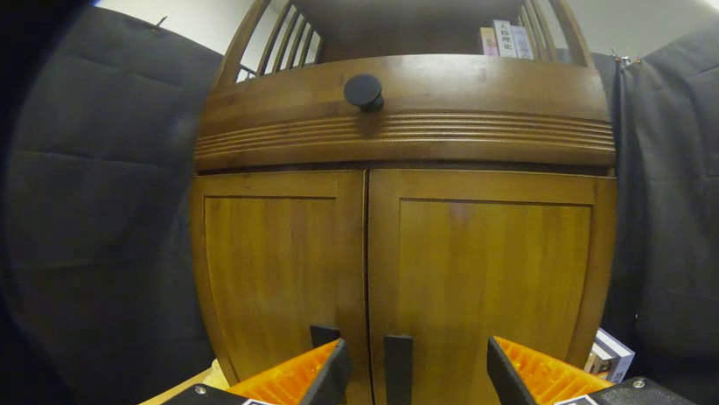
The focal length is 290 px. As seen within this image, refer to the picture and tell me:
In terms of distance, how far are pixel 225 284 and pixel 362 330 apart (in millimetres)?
208

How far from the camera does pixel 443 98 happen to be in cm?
27.2

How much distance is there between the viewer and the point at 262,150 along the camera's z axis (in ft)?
1.089

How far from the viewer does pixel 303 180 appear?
0.317 metres

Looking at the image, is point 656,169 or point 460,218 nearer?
point 460,218

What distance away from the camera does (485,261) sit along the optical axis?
255 mm

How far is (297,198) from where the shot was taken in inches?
12.52

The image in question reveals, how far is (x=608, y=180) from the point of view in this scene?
208 millimetres

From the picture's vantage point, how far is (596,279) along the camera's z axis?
0.688 ft

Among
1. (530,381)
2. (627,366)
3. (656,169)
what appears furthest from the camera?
(656,169)

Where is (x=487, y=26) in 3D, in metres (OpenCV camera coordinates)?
(0.304, -0.546, 0.551)

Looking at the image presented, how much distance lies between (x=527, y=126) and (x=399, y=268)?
0.218m

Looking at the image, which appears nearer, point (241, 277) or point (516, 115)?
point (516, 115)

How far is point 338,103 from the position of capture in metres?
0.309

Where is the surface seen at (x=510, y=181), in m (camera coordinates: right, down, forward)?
(0.148, -0.025, 0.247)

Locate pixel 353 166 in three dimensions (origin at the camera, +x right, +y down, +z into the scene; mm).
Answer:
(-7, -45, 307)

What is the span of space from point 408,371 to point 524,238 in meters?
0.220

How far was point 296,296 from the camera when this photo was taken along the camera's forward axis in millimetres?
319

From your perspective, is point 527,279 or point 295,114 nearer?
point 527,279

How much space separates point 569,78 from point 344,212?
0.318 meters

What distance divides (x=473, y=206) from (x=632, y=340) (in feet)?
2.798

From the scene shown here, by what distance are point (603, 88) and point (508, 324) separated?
339mm

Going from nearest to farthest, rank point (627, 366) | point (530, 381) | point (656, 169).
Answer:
1. point (530, 381)
2. point (627, 366)
3. point (656, 169)
